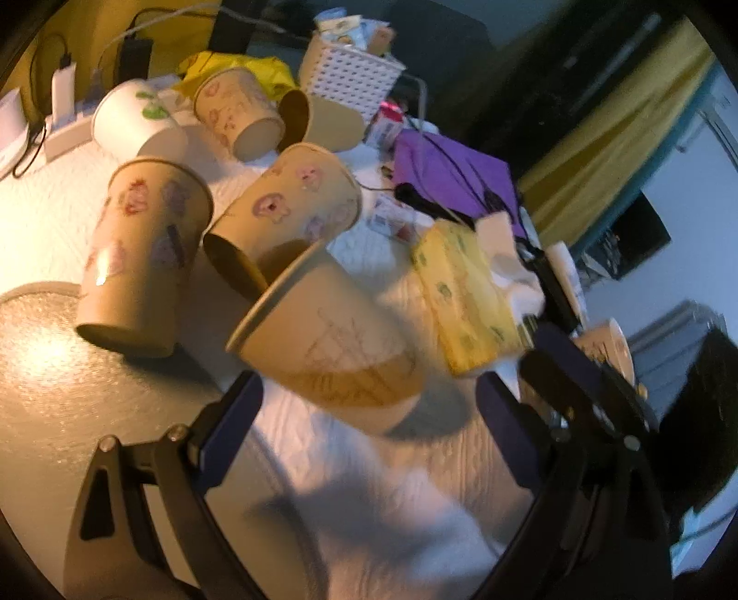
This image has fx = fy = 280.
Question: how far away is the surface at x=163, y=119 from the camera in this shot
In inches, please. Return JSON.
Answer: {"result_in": 5.4}

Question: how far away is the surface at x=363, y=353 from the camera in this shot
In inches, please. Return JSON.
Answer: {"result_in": 4.7}

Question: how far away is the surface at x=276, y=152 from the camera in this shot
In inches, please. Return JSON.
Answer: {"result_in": 9.7}

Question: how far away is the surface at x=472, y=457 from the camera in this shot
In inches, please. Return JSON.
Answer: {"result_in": 7.1}

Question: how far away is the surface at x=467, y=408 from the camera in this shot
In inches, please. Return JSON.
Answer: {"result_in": 7.9}

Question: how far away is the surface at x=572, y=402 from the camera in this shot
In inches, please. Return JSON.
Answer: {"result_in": 3.9}

